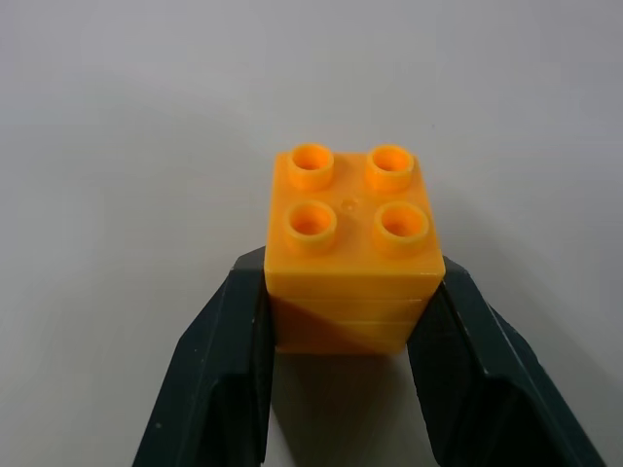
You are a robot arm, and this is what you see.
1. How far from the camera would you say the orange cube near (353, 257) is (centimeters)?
From where the picture was taken, the orange cube near (353, 257) is about 7.0 cm away.
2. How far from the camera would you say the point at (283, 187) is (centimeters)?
From where the picture was taken, the point at (283, 187) is about 8.1 cm away.
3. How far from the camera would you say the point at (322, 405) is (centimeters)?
From where the picture was taken, the point at (322, 405) is about 8.3 cm away.
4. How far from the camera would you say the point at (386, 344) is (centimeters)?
From where the picture was taken, the point at (386, 344) is about 8.4 cm away.
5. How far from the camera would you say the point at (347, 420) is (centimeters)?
From where the picture was taken, the point at (347, 420) is about 8.2 cm away.
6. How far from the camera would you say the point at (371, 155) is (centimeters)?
From where the picture was taken, the point at (371, 155) is about 7.9 cm away.
